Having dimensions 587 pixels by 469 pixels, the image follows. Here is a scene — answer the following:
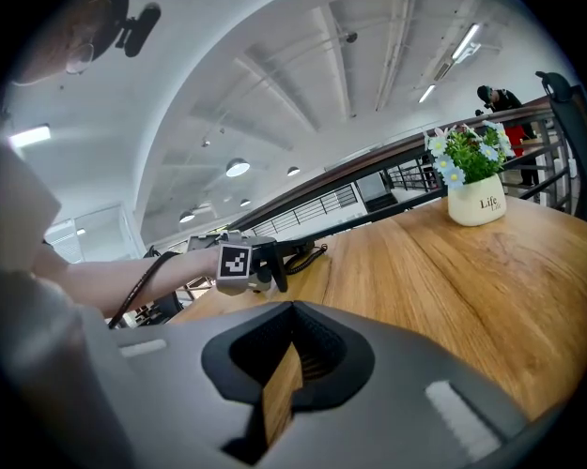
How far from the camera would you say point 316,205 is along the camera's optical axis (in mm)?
6735

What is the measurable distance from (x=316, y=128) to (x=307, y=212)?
12.484ft

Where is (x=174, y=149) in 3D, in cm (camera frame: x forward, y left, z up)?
(252.3, 290.9, 205.8)

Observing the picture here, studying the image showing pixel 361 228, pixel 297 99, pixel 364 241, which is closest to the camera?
pixel 364 241

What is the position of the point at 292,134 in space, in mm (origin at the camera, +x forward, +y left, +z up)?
(4742, 37, 3820)

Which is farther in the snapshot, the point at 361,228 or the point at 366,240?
the point at 361,228

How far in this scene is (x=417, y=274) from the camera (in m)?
0.17

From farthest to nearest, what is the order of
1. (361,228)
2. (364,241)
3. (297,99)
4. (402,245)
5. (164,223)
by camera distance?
(164,223)
(297,99)
(361,228)
(364,241)
(402,245)

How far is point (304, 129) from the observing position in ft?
15.68

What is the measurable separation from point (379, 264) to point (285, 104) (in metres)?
4.63

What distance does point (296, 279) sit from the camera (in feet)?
1.12

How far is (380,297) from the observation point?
179mm

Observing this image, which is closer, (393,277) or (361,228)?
(393,277)

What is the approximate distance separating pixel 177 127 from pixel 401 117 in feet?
24.55

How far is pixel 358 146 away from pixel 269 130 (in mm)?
3943

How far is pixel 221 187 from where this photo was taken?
5559mm

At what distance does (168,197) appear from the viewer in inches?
157.07

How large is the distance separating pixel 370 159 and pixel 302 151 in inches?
247.51

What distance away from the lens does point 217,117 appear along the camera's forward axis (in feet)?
8.12

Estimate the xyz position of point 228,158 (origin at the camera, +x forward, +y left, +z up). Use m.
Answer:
(4.271, 2.226, 2.589)

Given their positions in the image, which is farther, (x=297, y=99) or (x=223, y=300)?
(x=297, y=99)

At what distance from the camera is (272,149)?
5.20m

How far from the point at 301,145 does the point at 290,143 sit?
1.678ft
